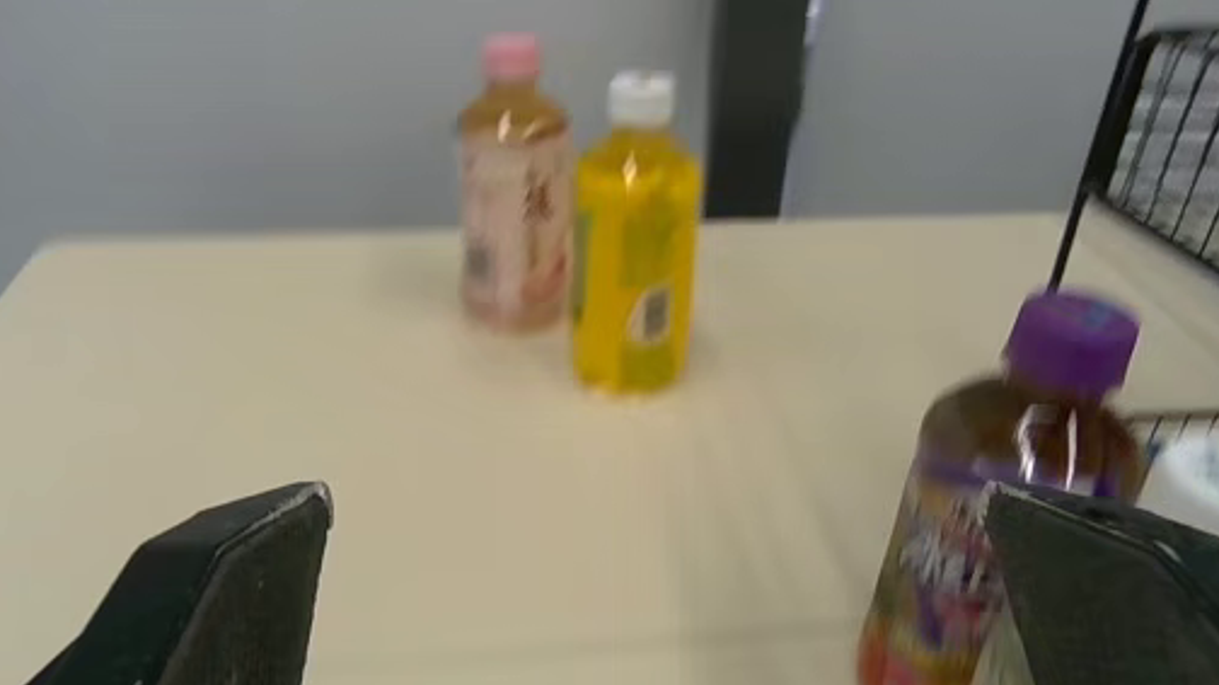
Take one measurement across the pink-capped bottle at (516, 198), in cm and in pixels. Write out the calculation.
Physical size ≈ 15.3 cm
Endpoints: (511, 34), (520, 327)
Size in pixels = √((520 − 511)² + (327 − 34)²) = 293 px
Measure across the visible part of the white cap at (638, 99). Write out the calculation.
Physical size ≈ 2.9 cm
Endpoints: (608, 99), (673, 99)
Size in pixels = 673 − 608 = 65 px
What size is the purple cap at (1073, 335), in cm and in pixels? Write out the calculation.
Physical size ≈ 2.7 cm
Endpoints: (1056, 389), (1087, 295)
Size in pixels = √((1087 − 1056)² + (389 − 295)²) = 99 px
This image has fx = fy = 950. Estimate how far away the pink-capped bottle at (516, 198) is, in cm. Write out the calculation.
Distance = focal length × physical size ÷ size in pixels = 950 × 15.3 ÷ 293 = 49.6 cm
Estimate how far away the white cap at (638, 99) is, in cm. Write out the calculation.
Distance = focal length × physical size ÷ size in pixels = 950 × 2.9 ÷ 65 = 42.4 cm
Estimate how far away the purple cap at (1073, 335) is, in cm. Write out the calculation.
Distance = focal length × physical size ÷ size in pixels = 950 × 2.7 ÷ 99 = 25.9 cm
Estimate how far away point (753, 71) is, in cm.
76.0
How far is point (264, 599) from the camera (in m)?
0.08
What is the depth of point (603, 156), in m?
0.43
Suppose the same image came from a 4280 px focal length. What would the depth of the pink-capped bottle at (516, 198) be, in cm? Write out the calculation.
Distance = focal length × physical size ÷ size in pixels = 4280 × 15.3 ÷ 293 = 223.5 cm
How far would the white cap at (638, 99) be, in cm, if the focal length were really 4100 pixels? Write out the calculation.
Distance = focal length × physical size ÷ size in pixels = 4100 × 2.9 ÷ 65 = 182.9 cm
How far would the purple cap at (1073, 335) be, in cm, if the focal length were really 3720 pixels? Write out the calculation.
Distance = focal length × physical size ÷ size in pixels = 3720 × 2.7 ÷ 99 = 101.5 cm
